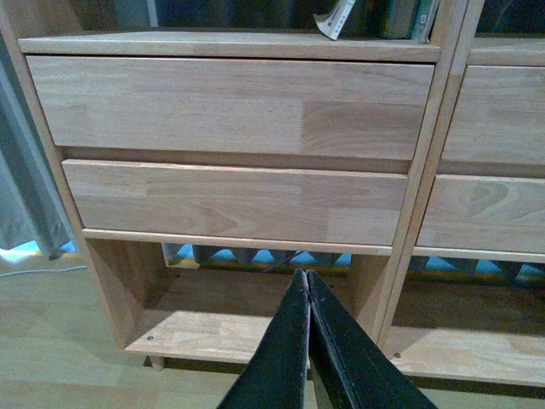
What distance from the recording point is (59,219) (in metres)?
1.190

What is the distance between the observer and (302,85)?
43.8cm

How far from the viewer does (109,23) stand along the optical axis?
0.664m

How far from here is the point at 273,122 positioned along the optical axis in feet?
1.531

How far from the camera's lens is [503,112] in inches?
17.29

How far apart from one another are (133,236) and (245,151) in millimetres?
269

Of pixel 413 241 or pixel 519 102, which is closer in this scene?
pixel 519 102

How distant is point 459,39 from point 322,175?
23.7 cm

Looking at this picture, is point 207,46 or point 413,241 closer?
point 207,46

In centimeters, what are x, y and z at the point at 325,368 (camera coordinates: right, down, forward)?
(1.2, 3.5, 7.5)

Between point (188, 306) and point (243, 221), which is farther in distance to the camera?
point (188, 306)

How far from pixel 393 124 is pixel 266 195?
0.209 meters

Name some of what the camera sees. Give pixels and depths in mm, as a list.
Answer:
- wood floor (51, 342): 936 mm

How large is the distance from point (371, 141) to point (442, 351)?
1.975ft

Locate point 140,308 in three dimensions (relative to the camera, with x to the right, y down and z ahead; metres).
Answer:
(-0.341, 0.256, 0.874)

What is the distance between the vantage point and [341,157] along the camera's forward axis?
0.496m

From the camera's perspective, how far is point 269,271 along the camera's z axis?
1.059 m

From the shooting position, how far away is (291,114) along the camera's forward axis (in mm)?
459
